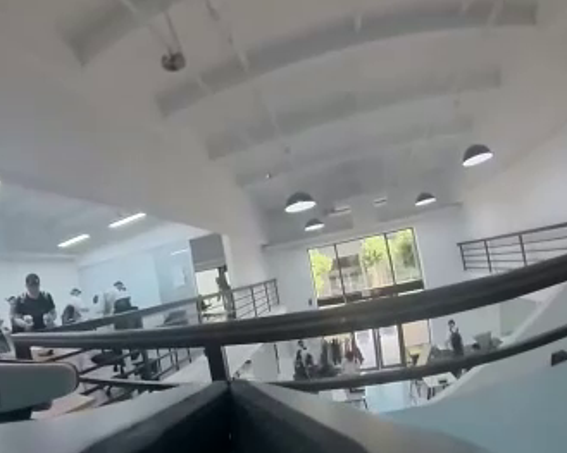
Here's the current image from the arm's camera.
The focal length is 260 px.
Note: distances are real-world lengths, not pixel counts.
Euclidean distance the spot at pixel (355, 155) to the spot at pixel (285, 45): 3.05 metres.
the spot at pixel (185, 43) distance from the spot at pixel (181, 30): 0.21 metres.
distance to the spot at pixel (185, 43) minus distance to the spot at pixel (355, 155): -3.05 metres.
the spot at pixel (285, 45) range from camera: 2.95 metres.
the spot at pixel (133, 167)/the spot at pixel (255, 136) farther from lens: The spot at pixel (255, 136).
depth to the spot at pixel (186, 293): 5.22 metres.
